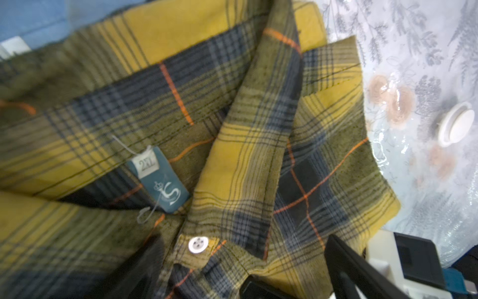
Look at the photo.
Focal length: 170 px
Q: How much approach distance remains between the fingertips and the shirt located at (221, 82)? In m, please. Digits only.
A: 0.035
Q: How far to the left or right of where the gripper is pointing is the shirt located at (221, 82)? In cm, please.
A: left: 1.0
